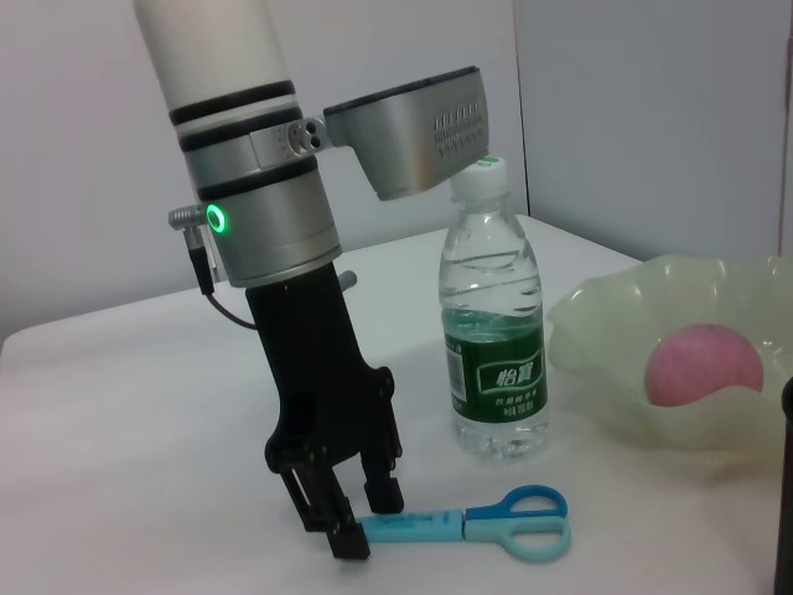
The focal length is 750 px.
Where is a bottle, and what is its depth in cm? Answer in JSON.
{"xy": [491, 291], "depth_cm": 42.1}
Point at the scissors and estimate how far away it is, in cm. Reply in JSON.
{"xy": [497, 523], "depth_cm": 39.7}
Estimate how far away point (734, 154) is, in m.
0.61
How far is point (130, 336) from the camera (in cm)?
72.3
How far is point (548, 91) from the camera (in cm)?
86.7
